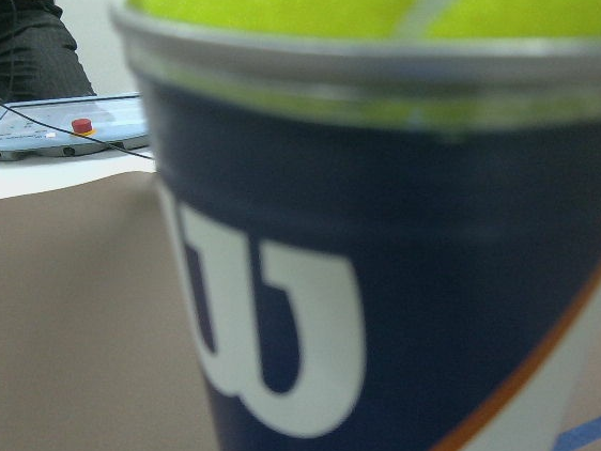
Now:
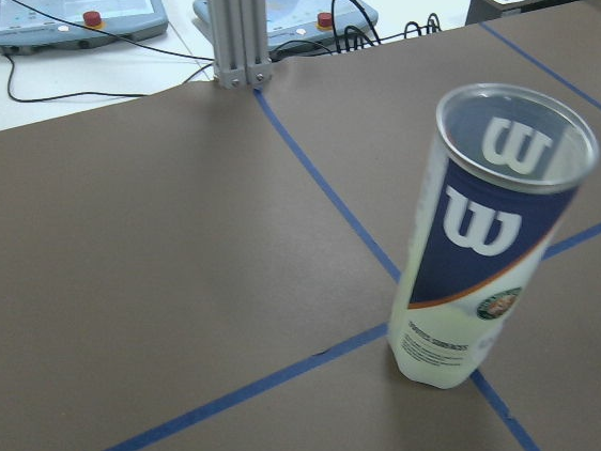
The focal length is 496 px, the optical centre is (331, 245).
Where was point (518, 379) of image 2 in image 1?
out of view
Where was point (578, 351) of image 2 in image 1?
out of view
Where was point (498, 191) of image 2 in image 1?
moved
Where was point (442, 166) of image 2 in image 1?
moved
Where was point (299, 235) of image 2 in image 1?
[184, 373]
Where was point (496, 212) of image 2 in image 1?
moved
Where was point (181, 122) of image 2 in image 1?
[94, 215]
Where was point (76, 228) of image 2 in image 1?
out of view
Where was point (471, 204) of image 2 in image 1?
moved
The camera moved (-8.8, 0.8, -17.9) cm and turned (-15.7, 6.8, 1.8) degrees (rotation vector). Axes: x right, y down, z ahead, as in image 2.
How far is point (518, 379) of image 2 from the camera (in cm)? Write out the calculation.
Same point in image 1: out of view, so can't triangulate
Depth ≈ 38.0 cm
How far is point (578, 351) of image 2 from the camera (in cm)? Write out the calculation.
Same point in image 1: out of view, so can't triangulate
Depth ≈ 39.8 cm
